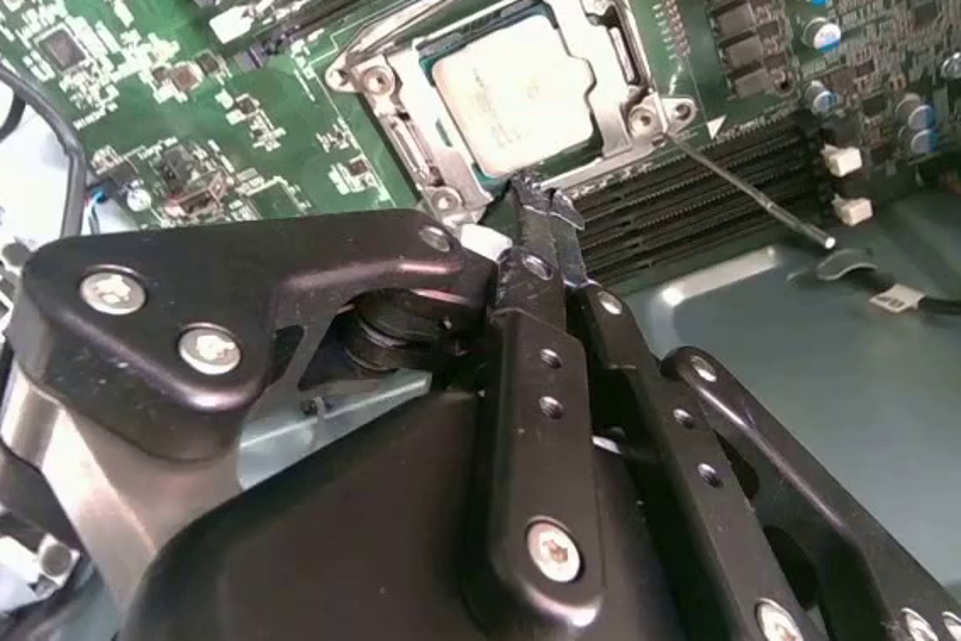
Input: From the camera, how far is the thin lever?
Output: 22.8 centimetres
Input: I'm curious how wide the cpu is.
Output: 4.2 centimetres
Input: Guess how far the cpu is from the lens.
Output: 20.4 centimetres
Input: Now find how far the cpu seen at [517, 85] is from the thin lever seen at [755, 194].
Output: 9.0 centimetres
